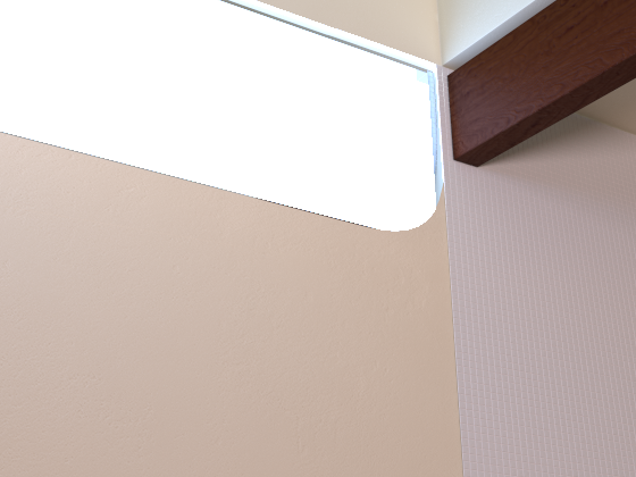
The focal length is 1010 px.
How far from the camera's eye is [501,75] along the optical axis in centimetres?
274

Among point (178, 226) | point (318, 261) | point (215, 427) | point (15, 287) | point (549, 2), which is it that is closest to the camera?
point (15, 287)

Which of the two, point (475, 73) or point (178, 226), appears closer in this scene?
point (178, 226)

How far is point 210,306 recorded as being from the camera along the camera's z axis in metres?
2.21

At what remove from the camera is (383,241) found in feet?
8.42

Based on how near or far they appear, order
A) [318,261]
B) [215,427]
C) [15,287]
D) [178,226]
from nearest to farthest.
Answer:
[15,287]
[215,427]
[178,226]
[318,261]

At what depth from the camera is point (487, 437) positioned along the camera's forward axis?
8.22ft

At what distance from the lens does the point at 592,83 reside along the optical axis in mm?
2455

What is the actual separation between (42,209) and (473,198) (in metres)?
1.24

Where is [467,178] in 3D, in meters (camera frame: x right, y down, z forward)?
(0.42, -0.17, 2.83)

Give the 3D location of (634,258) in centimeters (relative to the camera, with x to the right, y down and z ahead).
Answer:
(95, 6, 309)

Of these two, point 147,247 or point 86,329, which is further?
point 147,247

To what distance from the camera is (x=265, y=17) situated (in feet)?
8.88

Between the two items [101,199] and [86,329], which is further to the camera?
[101,199]

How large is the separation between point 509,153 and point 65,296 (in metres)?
1.47

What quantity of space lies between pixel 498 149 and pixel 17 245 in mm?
1355

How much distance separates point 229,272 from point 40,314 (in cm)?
46

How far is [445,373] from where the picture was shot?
251 centimetres

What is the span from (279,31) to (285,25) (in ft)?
0.10

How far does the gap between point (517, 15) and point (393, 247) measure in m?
0.74

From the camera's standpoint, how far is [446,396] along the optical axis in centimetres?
248

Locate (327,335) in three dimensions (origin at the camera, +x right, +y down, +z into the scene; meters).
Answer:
(0.02, 0.23, 2.36)

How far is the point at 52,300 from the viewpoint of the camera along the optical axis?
202 centimetres
